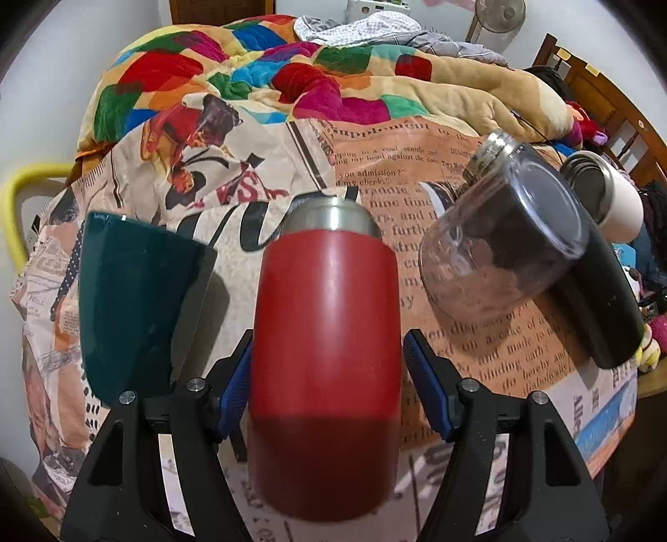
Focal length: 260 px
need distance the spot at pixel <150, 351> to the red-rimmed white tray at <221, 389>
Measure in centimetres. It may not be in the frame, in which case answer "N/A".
N/A
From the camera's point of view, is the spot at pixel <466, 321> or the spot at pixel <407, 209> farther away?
the spot at pixel <407, 209>
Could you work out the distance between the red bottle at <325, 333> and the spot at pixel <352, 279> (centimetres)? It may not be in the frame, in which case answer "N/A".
approximately 2 centimeters
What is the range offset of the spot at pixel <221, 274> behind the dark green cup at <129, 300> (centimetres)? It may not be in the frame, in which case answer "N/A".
approximately 7 centimeters
